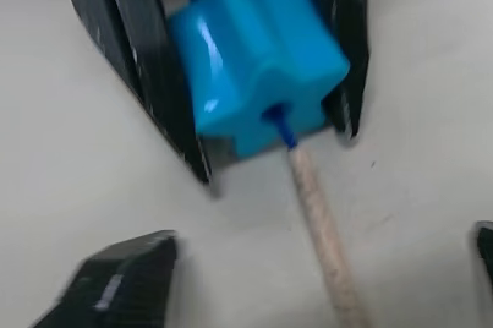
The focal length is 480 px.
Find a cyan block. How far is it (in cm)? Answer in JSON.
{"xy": [258, 50], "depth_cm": 8.8}
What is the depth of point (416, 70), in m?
0.119
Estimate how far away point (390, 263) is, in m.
0.104
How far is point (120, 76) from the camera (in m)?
0.091
